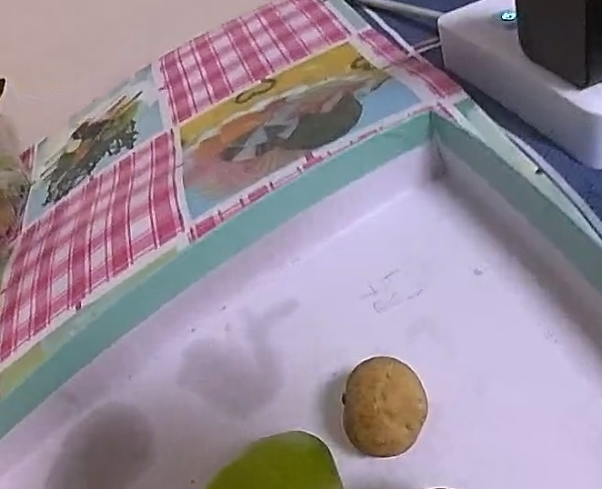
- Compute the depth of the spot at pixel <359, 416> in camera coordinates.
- 14.1 cm.
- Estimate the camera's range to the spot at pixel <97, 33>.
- 41.0 cm.
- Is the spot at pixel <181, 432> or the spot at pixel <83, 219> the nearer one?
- The spot at pixel <181, 432>.
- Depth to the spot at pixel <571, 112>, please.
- 19.6 cm.
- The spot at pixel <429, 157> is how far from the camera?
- 20.8 cm.
